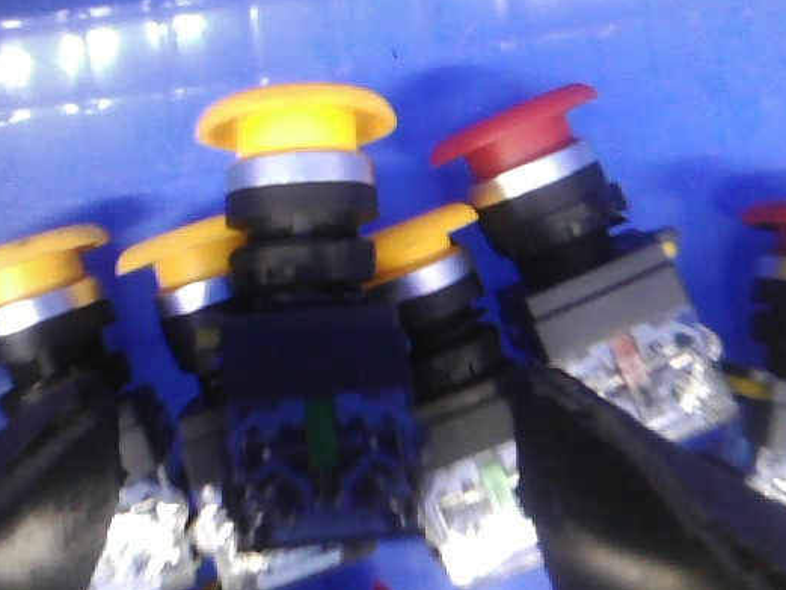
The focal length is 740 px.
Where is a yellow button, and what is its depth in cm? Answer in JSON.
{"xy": [192, 254], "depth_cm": 15.5}
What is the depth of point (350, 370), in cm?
12.7
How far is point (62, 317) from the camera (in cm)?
15.3
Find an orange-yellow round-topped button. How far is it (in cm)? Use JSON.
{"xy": [282, 118], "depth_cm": 13.4}
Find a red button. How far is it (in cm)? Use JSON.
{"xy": [530, 130], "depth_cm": 15.6}
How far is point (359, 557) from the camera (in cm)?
16.2
